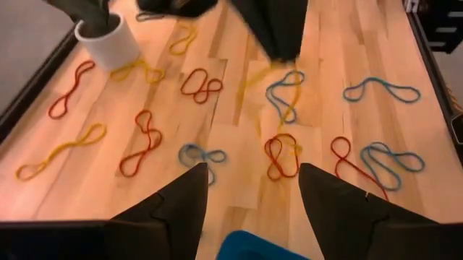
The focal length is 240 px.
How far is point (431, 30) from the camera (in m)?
0.619
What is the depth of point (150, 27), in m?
0.543
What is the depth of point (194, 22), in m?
0.539
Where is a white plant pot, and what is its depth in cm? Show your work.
Position in the image: (113, 49)
Endpoints: (87, 50), (129, 29)
Span in pixels = sqrt((129 - 87)**2 + (50 - 29)**2) = 47 px
Physical span ~ 8.8 cm
Depth = focal length * physical span / span in pixels = 240 * 8.8 / 47 = 44.9 cm
